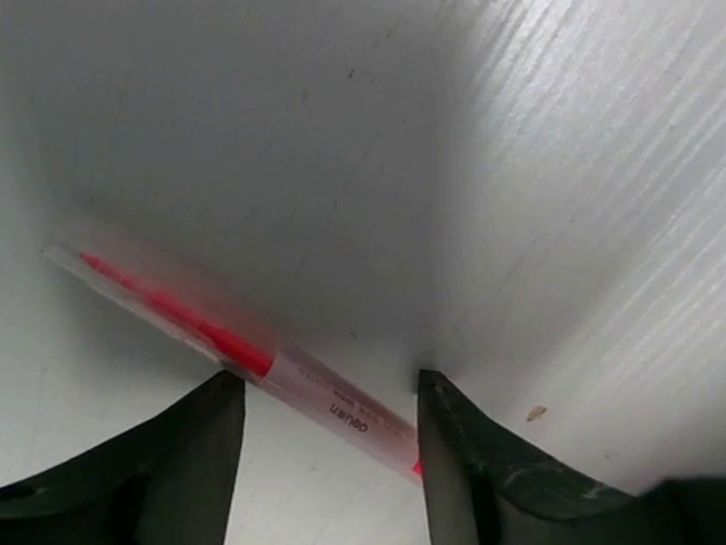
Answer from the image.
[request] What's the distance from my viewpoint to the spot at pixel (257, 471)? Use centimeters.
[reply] 17 centimeters or so.
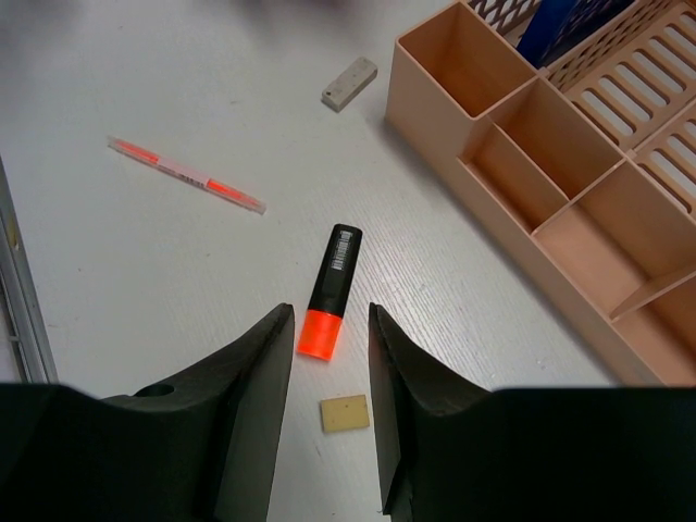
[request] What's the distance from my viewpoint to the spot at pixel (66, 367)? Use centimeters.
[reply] 32 centimeters or so.
